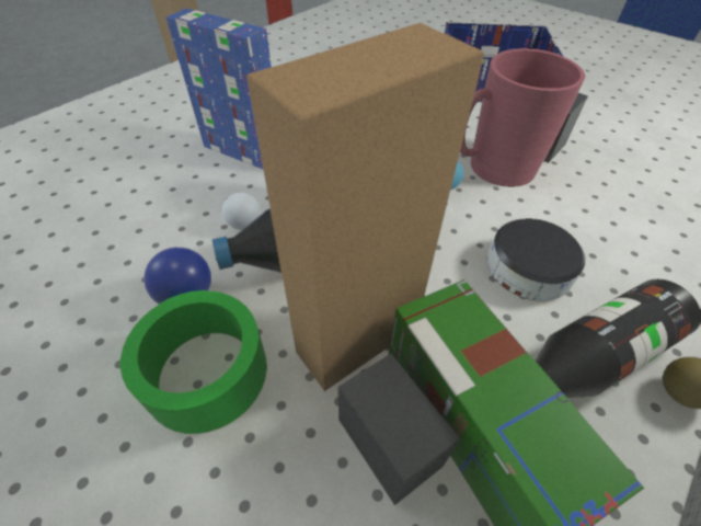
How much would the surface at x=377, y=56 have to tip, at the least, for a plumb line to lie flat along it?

90°.

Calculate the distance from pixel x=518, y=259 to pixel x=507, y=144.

0.152 metres.

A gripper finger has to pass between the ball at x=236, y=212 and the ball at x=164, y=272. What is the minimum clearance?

0.058 metres.

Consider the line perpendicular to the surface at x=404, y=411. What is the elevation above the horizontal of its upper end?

90°.

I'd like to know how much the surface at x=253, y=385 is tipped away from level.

90°.

